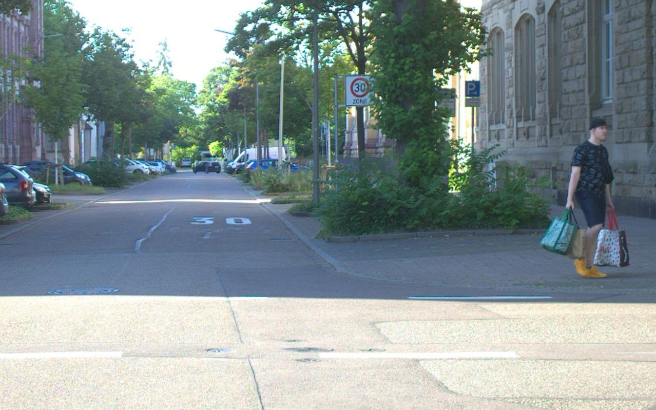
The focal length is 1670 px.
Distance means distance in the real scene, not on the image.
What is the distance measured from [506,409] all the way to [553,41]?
36448mm

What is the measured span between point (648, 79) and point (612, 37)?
4044mm

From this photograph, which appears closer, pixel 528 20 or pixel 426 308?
pixel 426 308

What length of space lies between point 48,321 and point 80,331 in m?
1.07

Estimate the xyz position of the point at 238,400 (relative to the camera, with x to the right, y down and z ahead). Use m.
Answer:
(-0.56, 1.21, 10.45)

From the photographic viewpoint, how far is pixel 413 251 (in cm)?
2635

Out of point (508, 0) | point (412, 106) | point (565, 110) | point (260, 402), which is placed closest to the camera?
point (260, 402)

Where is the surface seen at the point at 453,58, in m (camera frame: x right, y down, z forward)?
(2.29, -2.66, 30.59)

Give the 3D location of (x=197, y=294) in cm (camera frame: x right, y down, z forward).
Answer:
(-143, 98, 1832)

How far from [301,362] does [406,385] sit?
1.38 meters

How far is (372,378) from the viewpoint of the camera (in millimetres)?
11613

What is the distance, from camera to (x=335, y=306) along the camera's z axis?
16.8 m

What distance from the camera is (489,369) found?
1215cm

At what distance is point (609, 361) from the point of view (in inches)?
494

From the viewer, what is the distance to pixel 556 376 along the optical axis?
11.8 m

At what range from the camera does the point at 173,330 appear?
567 inches

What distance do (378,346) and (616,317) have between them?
3.25 meters

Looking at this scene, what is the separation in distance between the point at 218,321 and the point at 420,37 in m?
16.1

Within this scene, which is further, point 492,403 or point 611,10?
point 611,10

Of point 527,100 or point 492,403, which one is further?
point 527,100

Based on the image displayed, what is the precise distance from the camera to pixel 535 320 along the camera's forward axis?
15350 millimetres

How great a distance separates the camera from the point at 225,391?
35.6 ft

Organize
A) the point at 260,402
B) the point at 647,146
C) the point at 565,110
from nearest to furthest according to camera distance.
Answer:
the point at 260,402
the point at 647,146
the point at 565,110
